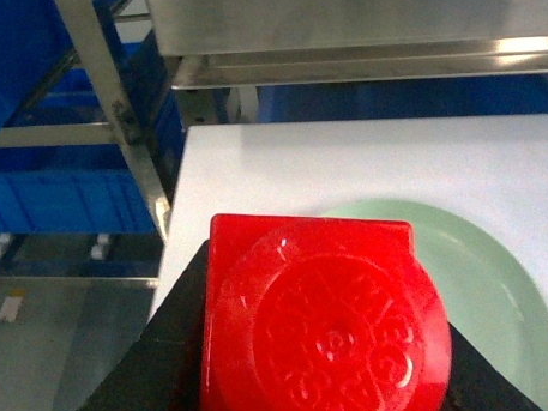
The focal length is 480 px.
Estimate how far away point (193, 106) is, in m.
0.501
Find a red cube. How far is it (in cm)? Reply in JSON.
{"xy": [320, 326], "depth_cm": 6.1}
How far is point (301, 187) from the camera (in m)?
0.417
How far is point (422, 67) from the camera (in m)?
0.369
